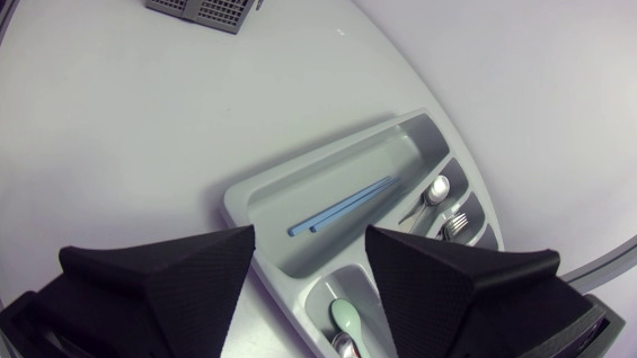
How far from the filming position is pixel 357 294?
0.20 m

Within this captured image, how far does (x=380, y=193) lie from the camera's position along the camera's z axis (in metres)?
0.31

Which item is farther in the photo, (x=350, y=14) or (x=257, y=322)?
(x=350, y=14)

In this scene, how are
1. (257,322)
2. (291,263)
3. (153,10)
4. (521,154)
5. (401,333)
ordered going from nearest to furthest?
(401,333) < (257,322) < (291,263) < (153,10) < (521,154)

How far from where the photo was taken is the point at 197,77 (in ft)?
0.76

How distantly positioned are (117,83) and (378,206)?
12.13 inches

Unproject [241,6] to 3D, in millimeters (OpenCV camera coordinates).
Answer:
(-95, -214, 254)

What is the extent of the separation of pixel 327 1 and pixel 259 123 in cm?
50.5

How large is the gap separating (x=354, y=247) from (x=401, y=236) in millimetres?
119

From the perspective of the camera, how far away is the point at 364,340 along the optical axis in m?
0.20

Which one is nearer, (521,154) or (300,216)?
(300,216)

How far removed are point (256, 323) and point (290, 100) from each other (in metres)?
0.24

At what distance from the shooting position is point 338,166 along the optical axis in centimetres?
28.5

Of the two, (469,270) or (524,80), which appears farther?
(524,80)

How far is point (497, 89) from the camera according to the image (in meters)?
0.54

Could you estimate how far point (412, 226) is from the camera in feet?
1.04

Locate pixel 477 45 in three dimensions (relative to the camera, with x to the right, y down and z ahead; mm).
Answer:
(436, -355, 528)

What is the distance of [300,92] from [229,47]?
0.360ft

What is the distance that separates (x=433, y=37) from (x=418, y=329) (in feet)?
2.49

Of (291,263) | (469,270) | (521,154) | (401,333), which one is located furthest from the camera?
(521,154)

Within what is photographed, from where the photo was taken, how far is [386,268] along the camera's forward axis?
0.09 metres

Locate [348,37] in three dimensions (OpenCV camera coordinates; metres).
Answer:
(0.068, -0.307, 0.495)

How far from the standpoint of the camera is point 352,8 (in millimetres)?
628
